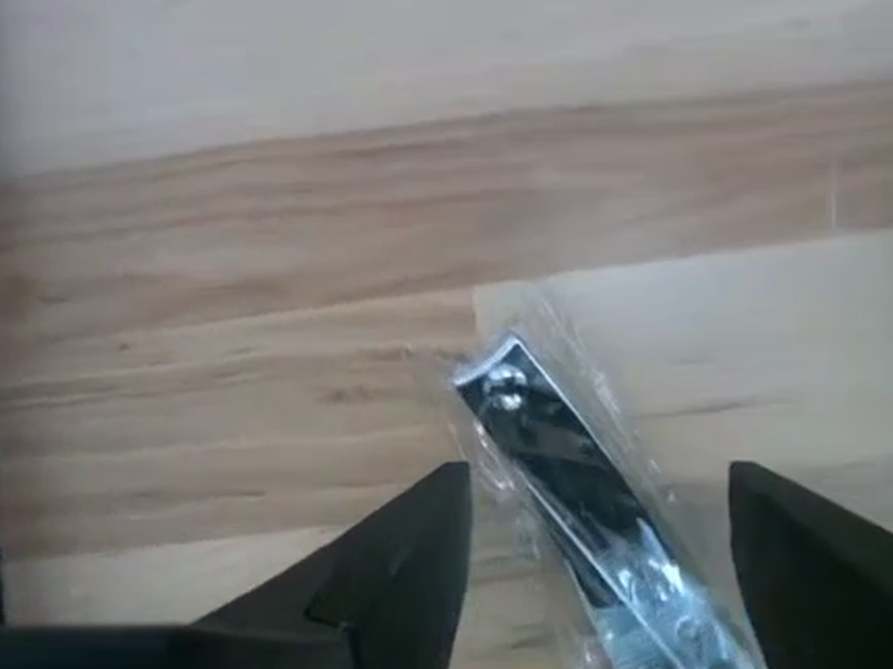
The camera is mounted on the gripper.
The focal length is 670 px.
(1) How far is the small silvery nail clipper from the tool's pointing line, up or down, in the wrist camera image?
Solution: Down 3.8 centimeters
(2) How far in front of the end effector tip, along its axis, is the small silvery nail clipper?
Solution: Approximately 1.0 centimeters
(3) Which direction and how far sideways to align the fingertips with the small silvery nail clipper?
Solution: Right 1.3 centimeters
